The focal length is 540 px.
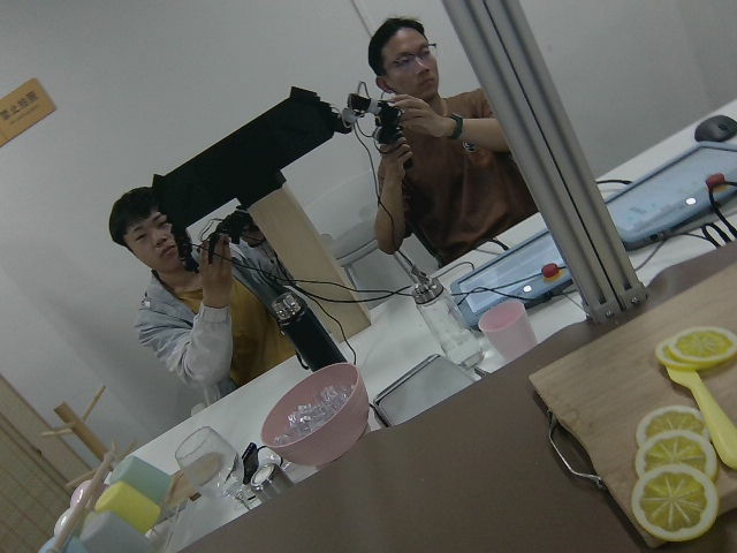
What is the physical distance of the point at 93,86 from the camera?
7.626ft

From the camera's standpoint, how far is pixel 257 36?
2.330 m

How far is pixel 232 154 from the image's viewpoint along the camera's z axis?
1157mm

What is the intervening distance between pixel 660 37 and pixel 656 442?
2.633 m

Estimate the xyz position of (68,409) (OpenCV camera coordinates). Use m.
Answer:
(-0.581, 0.251, 1.033)

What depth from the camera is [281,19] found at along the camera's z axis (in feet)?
7.609

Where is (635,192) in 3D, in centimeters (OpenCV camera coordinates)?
(53.5, -17.4, 107.6)

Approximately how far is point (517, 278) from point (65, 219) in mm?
2227

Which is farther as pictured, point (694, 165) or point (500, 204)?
point (500, 204)

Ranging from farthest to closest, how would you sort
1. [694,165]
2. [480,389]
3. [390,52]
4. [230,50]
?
[230,50], [390,52], [694,165], [480,389]

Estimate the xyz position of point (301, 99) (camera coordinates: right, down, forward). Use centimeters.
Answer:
(-14.3, -37.9, 113.0)

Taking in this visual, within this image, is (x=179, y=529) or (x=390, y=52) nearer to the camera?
(x=179, y=529)

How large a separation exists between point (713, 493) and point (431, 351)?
66.6 cm

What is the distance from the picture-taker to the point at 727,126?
1.126 metres

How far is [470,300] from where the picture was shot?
105.7 centimetres

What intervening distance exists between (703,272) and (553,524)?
353mm

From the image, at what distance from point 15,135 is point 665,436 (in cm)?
273.2

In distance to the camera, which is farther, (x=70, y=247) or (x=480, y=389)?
(x=70, y=247)

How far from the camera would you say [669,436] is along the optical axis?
0.429m

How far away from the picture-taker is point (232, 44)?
2.330 metres

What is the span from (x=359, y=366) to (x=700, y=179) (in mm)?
744

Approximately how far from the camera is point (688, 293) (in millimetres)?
578

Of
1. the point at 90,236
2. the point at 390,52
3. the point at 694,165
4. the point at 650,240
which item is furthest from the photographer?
the point at 90,236
